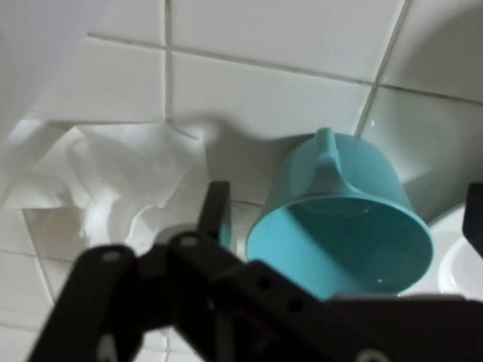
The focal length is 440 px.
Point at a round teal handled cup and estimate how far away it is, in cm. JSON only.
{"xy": [341, 221], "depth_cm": 28.0}
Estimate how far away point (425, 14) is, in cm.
20.4
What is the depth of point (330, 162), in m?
0.20
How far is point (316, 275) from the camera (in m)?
0.26
